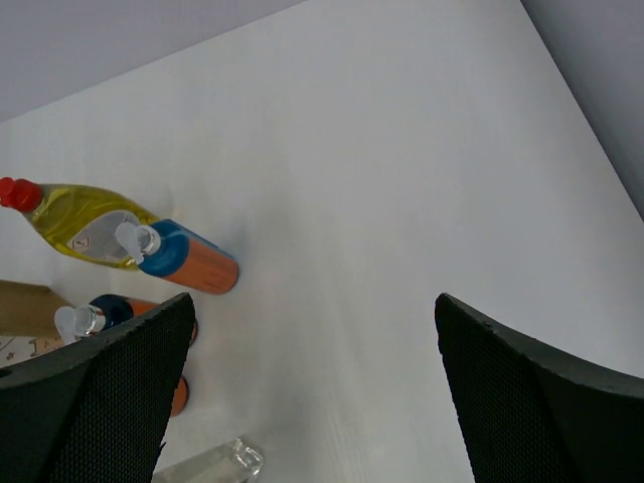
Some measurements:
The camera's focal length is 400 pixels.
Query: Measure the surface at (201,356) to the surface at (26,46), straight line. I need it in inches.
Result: Roughly 20.1 in.
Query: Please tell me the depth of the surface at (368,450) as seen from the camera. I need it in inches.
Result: Roughly 16.4 in.
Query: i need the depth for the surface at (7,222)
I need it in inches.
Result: Roughly 24.0 in.
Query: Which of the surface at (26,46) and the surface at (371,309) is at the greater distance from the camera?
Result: The surface at (26,46).
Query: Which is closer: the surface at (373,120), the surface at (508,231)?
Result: The surface at (508,231).
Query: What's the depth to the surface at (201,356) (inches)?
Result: Roughly 19.0 in.
